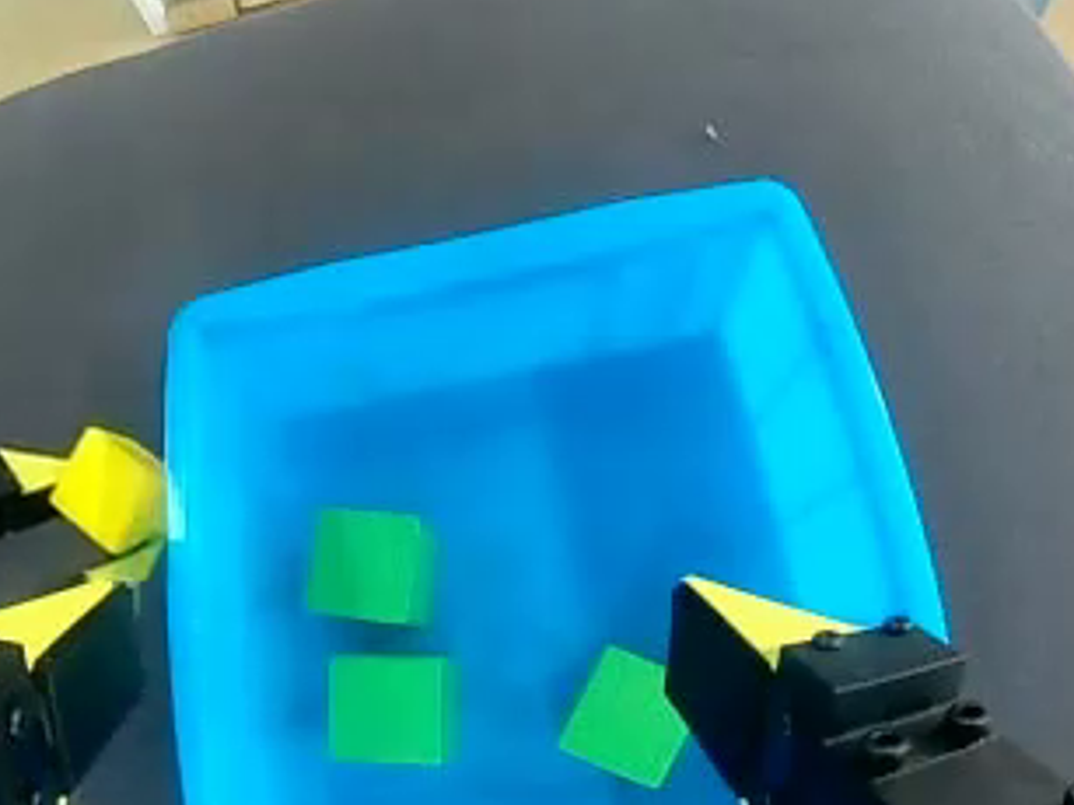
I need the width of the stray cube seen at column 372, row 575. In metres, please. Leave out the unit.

0.032

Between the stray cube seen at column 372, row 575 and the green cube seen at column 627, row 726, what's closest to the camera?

green cube

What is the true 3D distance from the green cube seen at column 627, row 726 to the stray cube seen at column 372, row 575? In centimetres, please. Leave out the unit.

7.7

